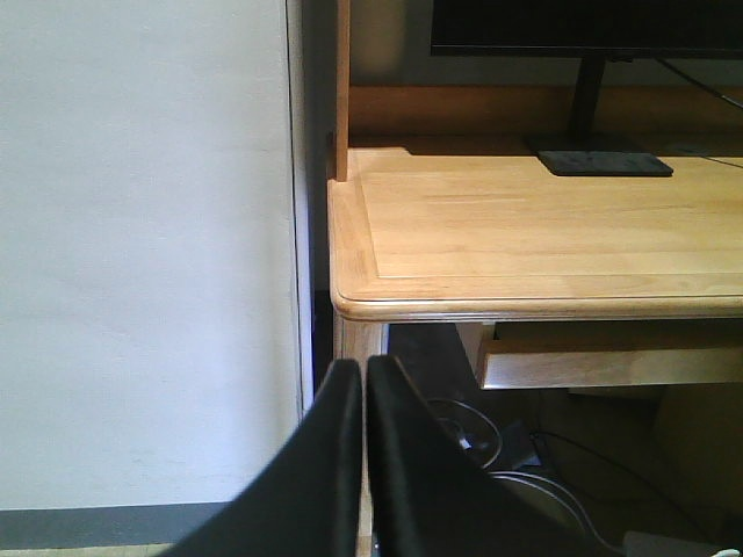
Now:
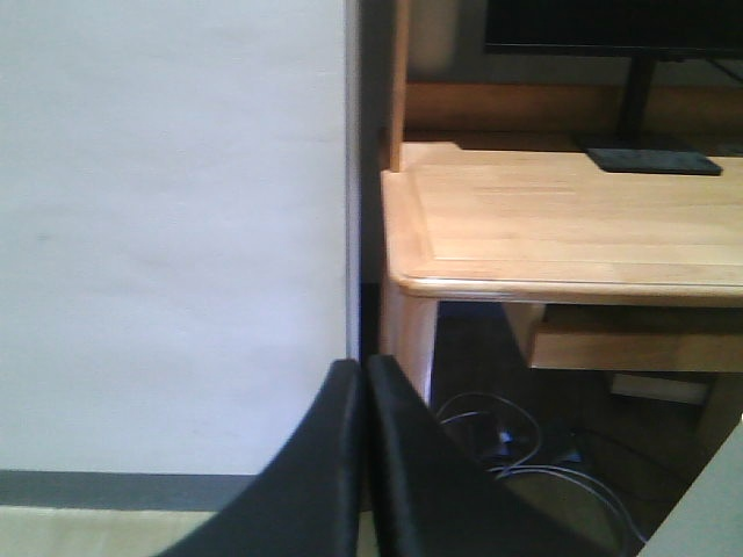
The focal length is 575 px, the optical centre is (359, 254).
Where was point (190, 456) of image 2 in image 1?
[135, 485]
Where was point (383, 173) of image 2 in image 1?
[329, 182]
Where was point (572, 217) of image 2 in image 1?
[523, 226]
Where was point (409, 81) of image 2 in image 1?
[353, 85]
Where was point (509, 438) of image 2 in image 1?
[469, 444]
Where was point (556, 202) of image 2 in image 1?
[507, 210]
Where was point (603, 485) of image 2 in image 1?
[564, 489]
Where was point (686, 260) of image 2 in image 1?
[639, 270]
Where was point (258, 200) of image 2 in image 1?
[195, 213]
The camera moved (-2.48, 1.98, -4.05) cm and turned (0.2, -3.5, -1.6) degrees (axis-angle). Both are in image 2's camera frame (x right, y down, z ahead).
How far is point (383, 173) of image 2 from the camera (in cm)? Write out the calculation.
Match in image 1: (329, 182)
Lens distortion: small
Corrected for the turn = (329, 182) rotated by (-0.2, 3.5, 1.6) degrees = (366, 184)
Disparity in x = 366 - 383 = -17 px
Pixels from centre = 366 - 359 = 7 px
Depth = (focal length × move right - pixels from centre × move ahead) / disparity = (575 × (-2.48) - 7 × (-4.05)) / (-17) = (-1426 - (-28.35)) / (-17) = -1397.65 / (-17) = 82.2 cm
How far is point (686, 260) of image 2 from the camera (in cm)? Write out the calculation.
Match in image 1: (639, 270)
Lens distortion: small
Corrected for the turn = (639, 270) rotated by (-0.2, 3.5, 1.6) degrees = (683, 281)
Disparity in y = 281 - 260 = 21 px
Pixels from centre = 281 - 254 = 27 px
Depth = (focal length × move down - pixels from centre × move ahead) / disparity = (575 × 1.98 - 27 × (-4.05)) / 21 = (1138.5 - (-109.35)) / 21 = 1247.85 / 21 = 59.4 cm
